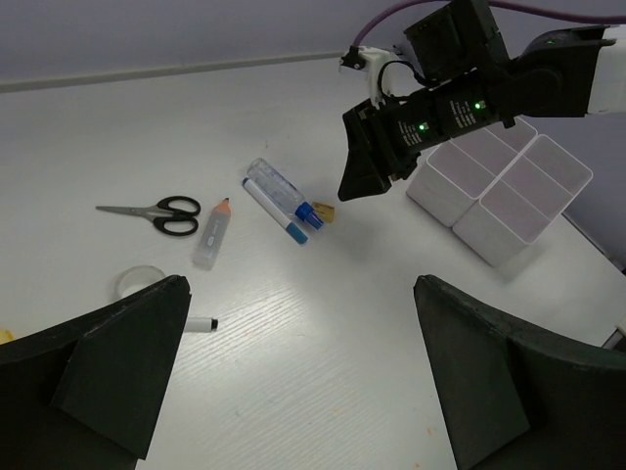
depth offset the spot at (x=17, y=171) relative to the spot at (x=187, y=438) - 0.098 meters
farther object (the spot at (x=98, y=430) | the spot at (x=321, y=224)) - The spot at (x=321, y=224)
foreground pick, the spot at (x=565, y=114) vs the spot at (x=565, y=309) - The spot at (x=565, y=114)
the spot at (x=244, y=168) z-depth - 0.539 meters
est. distance the spot at (x=565, y=309) to the spot at (x=17, y=171) - 0.750 meters
